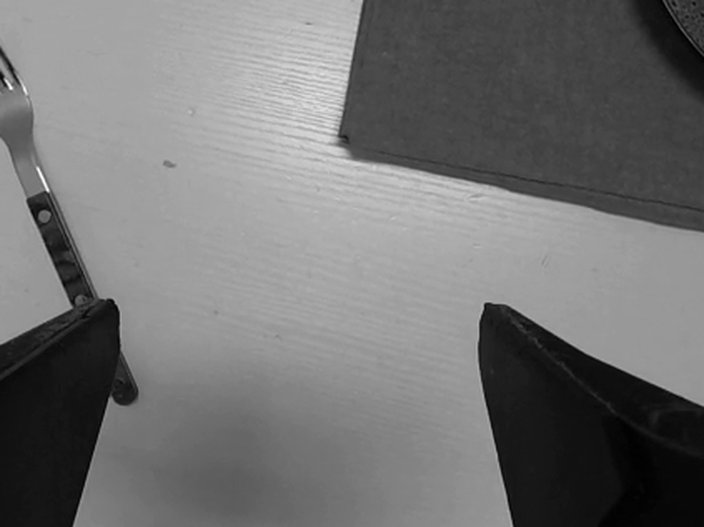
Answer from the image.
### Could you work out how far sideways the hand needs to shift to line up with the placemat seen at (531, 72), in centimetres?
11.2 centimetres right.

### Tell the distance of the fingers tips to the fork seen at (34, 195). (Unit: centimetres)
About 23.4 centimetres.

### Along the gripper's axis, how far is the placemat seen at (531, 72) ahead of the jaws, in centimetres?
About 19.7 centimetres.

